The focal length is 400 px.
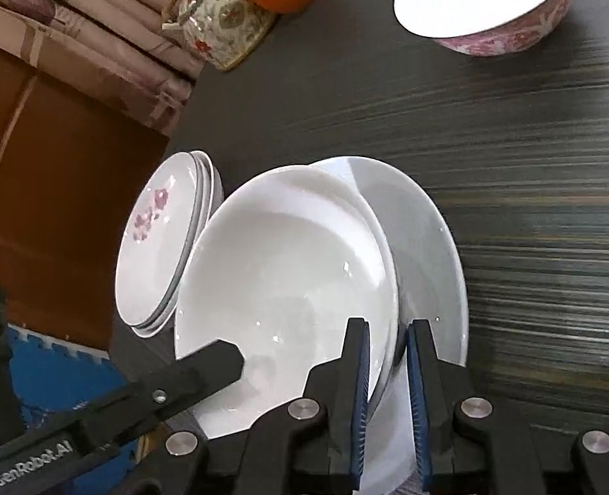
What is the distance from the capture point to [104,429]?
4.18 inches

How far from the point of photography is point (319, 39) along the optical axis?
13.74 inches

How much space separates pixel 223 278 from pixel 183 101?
2.717 feet

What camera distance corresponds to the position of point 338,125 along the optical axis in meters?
0.28

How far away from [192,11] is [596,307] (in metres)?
0.50

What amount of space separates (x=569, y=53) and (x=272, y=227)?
0.580 feet

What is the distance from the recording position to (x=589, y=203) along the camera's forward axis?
135mm

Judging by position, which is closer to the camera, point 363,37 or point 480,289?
point 480,289

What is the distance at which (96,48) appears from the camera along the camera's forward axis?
2.358 feet

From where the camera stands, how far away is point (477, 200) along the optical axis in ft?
0.58

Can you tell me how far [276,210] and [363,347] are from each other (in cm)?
7.9

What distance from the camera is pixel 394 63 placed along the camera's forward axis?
0.26m

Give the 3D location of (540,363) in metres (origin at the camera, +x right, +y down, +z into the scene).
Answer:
(0.091, 0.048, 0.134)

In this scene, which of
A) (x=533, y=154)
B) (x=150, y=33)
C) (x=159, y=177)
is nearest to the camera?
(x=533, y=154)

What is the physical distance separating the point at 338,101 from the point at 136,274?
0.880 feet

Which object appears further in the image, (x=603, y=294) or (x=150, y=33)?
(x=150, y=33)

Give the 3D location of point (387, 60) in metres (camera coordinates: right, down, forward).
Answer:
(0.056, -0.136, 0.263)

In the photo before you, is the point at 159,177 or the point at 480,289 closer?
the point at 480,289

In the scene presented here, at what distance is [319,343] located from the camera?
168 millimetres

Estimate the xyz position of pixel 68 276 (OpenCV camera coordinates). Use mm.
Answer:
(-640, 83, 930)

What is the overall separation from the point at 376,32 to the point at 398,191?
215mm

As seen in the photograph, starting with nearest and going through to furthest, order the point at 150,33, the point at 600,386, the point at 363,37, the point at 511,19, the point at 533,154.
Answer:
the point at 600,386, the point at 511,19, the point at 533,154, the point at 363,37, the point at 150,33

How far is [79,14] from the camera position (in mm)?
672
